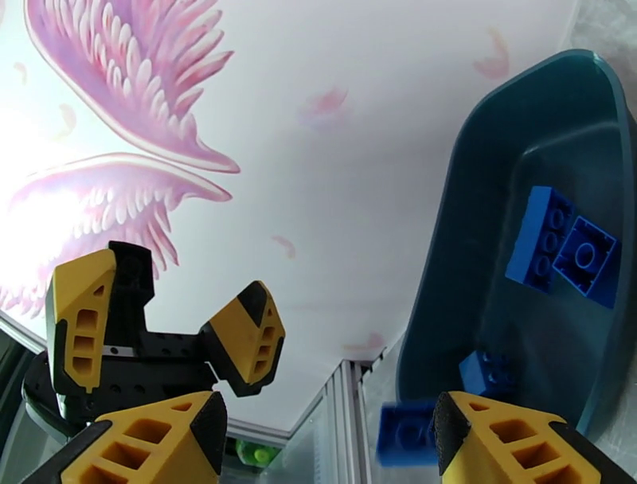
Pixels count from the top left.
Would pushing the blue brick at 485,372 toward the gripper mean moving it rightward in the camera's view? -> no
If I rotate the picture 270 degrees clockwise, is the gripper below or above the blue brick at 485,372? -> below
